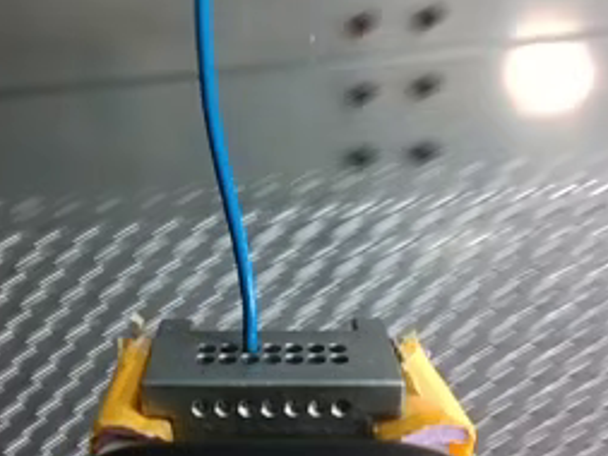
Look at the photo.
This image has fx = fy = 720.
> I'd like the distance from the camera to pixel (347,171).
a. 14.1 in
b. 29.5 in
a
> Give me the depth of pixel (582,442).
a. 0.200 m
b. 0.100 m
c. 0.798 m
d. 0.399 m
d
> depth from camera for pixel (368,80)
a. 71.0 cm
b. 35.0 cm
b
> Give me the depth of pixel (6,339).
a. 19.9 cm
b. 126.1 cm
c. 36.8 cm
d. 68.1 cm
c
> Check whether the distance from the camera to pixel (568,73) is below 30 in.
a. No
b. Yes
b
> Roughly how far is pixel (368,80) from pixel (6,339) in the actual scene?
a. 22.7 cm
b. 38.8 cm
a
